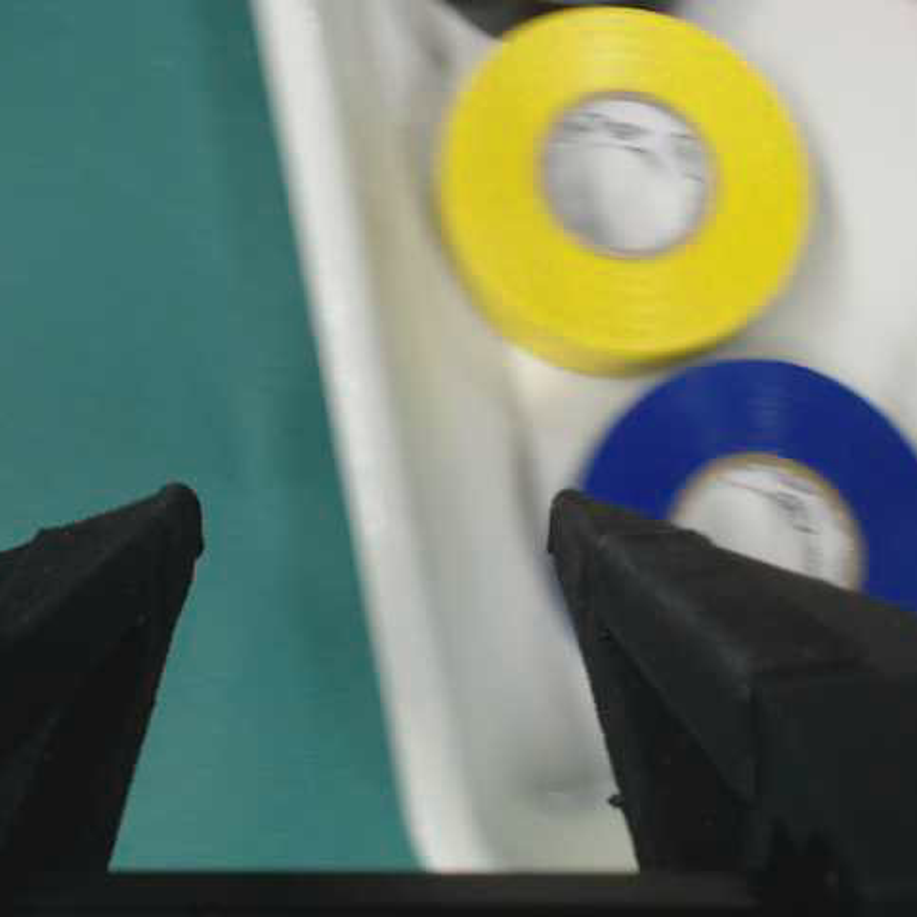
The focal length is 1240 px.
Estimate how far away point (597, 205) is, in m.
0.265
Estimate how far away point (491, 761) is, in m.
0.232
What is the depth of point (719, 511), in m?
0.251
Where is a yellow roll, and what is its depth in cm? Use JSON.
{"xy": [621, 180], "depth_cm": 26.6}
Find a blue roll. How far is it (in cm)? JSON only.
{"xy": [776, 476], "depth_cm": 25.1}
